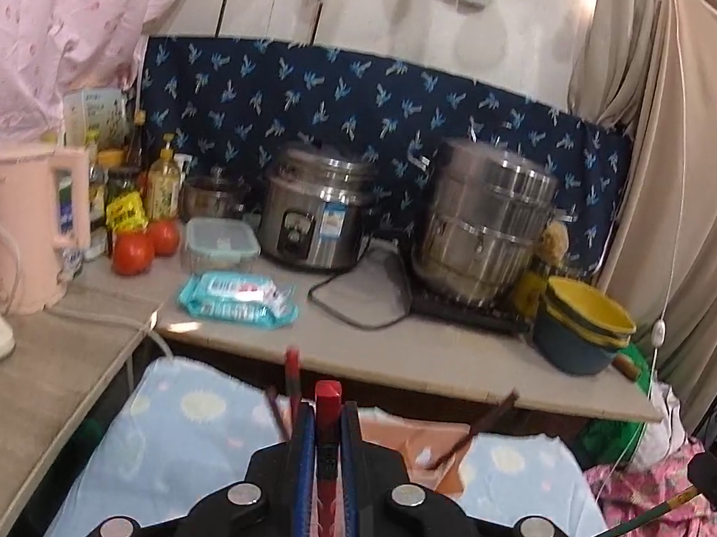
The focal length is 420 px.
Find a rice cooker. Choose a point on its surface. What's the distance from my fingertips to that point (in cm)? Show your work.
Where the fingertips would meet: pixel (326, 413), depth: about 13.1 cm
Rice cooker: pixel (316, 218), depth: about 84.9 cm
Forward = object depth - fingertip depth = 84.9 - 13.1 = 71.8 cm
Right of the fingertips: about -2.1 cm
Down from the fingertips: about -21.3 cm
Distance = sqrt(forward^2 + right^2 + down^2) = sqrt(71.8^2 + (-2.1)^2 + (-21.3)^2) = 74.9 cm
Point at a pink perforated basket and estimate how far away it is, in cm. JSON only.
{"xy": [424, 448], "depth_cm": 39.7}
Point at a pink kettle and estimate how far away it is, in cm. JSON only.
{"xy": [28, 232], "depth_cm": 47.7}
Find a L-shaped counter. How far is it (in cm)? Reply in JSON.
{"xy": [380, 340], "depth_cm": 74.1}
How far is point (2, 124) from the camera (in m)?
0.55
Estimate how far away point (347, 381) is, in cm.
67.4
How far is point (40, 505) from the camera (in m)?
0.33
